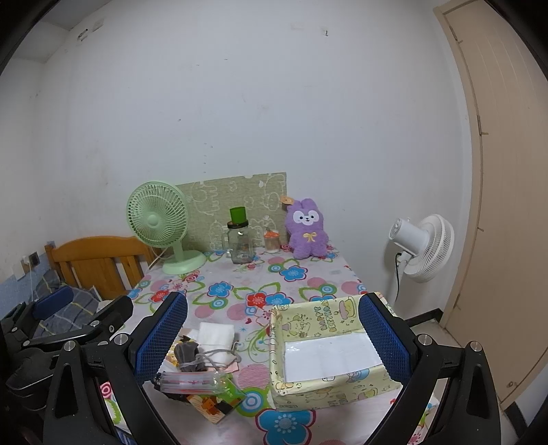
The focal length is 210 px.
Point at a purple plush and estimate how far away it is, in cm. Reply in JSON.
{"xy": [309, 240], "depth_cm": 69.4}
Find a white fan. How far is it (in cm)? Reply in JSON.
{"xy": [427, 243], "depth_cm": 65.5}
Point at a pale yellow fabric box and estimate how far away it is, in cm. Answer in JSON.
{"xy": [309, 320], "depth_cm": 33.6}
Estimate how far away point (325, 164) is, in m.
0.755
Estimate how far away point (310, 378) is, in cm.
27.5
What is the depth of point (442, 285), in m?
0.994
